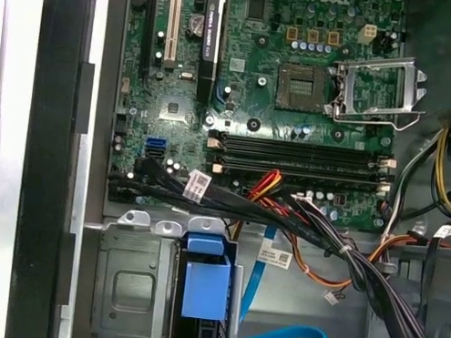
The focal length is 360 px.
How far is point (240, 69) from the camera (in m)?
0.316
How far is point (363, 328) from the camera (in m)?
0.330
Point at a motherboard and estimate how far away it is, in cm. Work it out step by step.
Position in the image: (237, 87)
Endpoints: (121, 83), (391, 116)
Span in the image = √((391 − 121)² + (116 − 83)²) = 272 px
Real span ≈ 23.2 cm
Distance from the camera = focal length × real span / span in the image = 360 × 23.2 / 272 = 30.7 cm
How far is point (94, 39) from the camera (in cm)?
16.1
